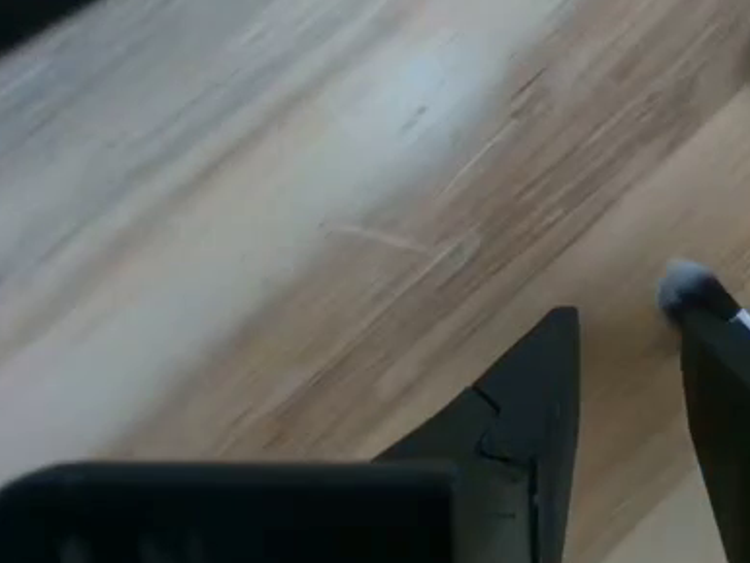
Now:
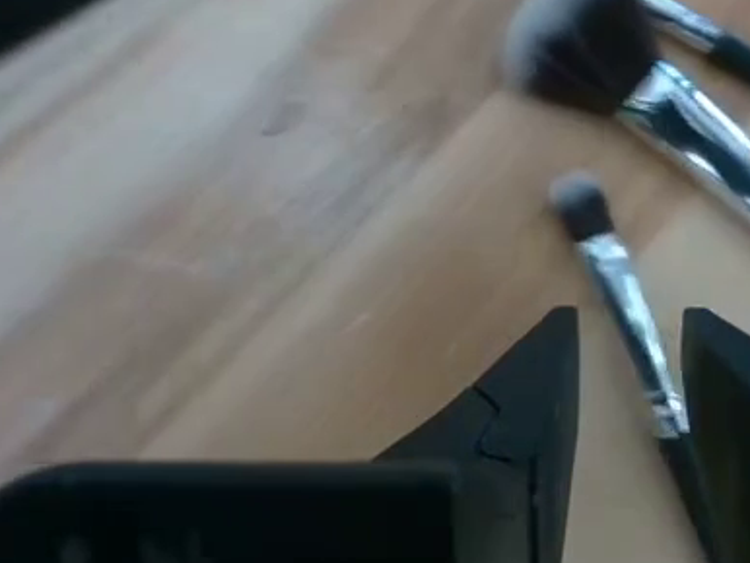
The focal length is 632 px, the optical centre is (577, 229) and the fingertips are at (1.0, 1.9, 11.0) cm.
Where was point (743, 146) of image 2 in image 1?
out of view
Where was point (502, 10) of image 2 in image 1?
out of view
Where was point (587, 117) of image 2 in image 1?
out of view
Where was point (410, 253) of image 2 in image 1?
[646, 253]
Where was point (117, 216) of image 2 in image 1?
[367, 194]
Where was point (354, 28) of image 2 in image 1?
[607, 7]
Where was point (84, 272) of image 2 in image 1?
[335, 249]
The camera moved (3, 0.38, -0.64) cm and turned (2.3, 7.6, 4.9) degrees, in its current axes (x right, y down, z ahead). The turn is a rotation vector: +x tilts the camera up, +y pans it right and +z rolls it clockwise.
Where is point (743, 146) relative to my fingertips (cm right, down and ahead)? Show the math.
Same point in image 1: out of view, so can't triangulate
Estimated depth ~ 13.3 cm
Right of the camera = (x - centre x) * depth / focal length = (743 - 577) * 13.3 / 632 = 3.5 cm
Down from the camera = (y - centre y) * depth / focal length = (146 - 229) * 13.3 / 632 = -1.7 cm
From the fingertips = (right, down, depth) - fingertips = (3.5, -1.7, 13.3) - (1.0, 1.9, 11.0) = (2.5, -3.6, 2.3) cm
Between the fingers? no
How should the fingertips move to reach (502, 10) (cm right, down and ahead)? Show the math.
Same point in image 1: out of view, so can't triangulate
Estimated depth ~ 12.9 cm
Right of the camera = (x - centre x) * depth / focal length = (502 - 577) * 12.9 / 632 = -1.5 cm
Down from the camera = (y - centre y) * depth / focal length = (10 - 229) * 12.9 / 632 = -4.5 cm
From the fingertips = (right, down, depth) - fingertips = (-1.5, -4.5, 12.9) - (1.0, 1.9, 11.0) = (-2.5, -6.4, 1.9) cm
Between the fingers? no
